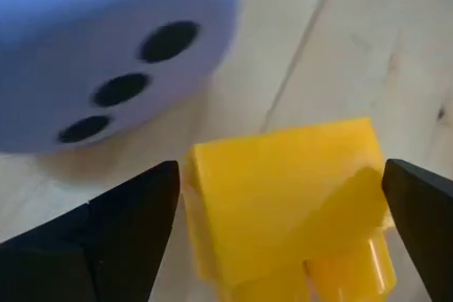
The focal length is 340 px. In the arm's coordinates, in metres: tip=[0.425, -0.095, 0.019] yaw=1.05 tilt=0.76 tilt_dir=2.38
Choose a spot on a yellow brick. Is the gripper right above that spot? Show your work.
Yellow brick: pixel (285, 203)
Going straight down, the gripper lands at: (287, 176)
Error right in the image ≈ -0.003 m
Error up in the image ≈ -0.010 m
Image right, in the arm's axes = (cos(yaw), sin(yaw)) = (cos(1.05), sin(1.05)) = (0.498, 0.867)
Image up, in the arm's axes = (-sin(yaw), cos(yaw)) = (-0.867, 0.498)
Move = error right * image right + error up * image up = -0.003 * (0.498, 0.867) + (-0.010) * (-0.867, 0.498) = (0.007, -0.008) m
Target = tip + move = (0.425, -0.095) + (0.007, -0.008) = (0.432, -0.103) m
Length of the move = sqrt(0.007^2 + (-0.008)^2) = 0.011 m
Lined up (within 0.02 m)? 0.011 < 0.02, so yes
